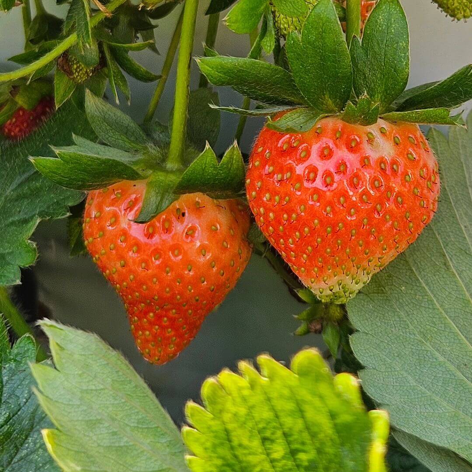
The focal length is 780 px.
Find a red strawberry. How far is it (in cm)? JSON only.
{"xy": [342, 199], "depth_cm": 14.3}
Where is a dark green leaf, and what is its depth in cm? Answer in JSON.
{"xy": [252, 78], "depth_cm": 14.3}
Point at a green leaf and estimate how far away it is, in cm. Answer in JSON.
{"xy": [89, 167], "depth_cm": 15.1}
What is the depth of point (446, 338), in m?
0.165
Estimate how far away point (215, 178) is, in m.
0.153
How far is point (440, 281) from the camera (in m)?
0.168
